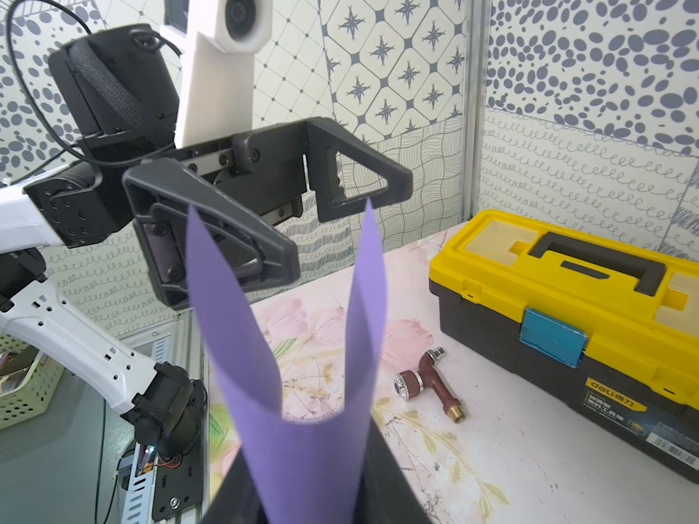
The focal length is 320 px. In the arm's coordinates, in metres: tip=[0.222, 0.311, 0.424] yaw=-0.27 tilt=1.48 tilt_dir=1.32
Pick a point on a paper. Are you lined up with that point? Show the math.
Paper: pixel (301, 429)
Spot straight below the gripper: below the picture
Offset right in the picture ≈ 0.007 m
Offset up in the picture ≈ -0.027 m (measured in the arm's xy plane; from this camera angle, the point appears above the landing spot)
Picture right, in the arm's axes = (cos(yaw), sin(yaw)) = (cos(-0.27), sin(-0.27)) = (0.964, -0.267)
Picture up, in the arm's axes = (-sin(yaw), cos(yaw)) = (0.267, 0.964)
Move = offset right * picture right + offset up * picture up = 0.007 * (0.964, -0.267) + (-0.027) * (0.267, 0.964) = (0.000, -0.028) m
Target = tip + move = (0.222, 0.311) + (0.000, -0.028) = (0.222, 0.283) m
Length of the move = sqrt(0.000^2 + (-0.028)^2) = 0.028 m
Lined up (within 0.02 m)? 0.028 >= 0.02, so no
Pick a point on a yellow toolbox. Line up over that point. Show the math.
Yellow toolbox: pixel (597, 316)
Spot straight below the gripper: below the picture
Offset right in the picture ≈ 0.295 m
Offset up in the picture ≈ 0.214 m
Picture right, in the arm's axes = (cos(yaw), sin(yaw)) = (cos(-0.27), sin(-0.27)) = (0.964, -0.267)
Picture up, in the arm's axes = (-sin(yaw), cos(yaw)) = (0.267, 0.964)
Move = offset right * picture right + offset up * picture up = 0.295 * (0.964, -0.267) + 0.214 * (0.267, 0.964) = (0.342, 0.128) m
Target = tip + move = (0.222, 0.311) + (0.342, 0.128) = (0.564, 0.439) m
Length of the move = sqrt(0.342^2 + 0.128^2) = 0.365 m
Lined up before the move (within 0.02 m)? 0.365 >= 0.02, so no
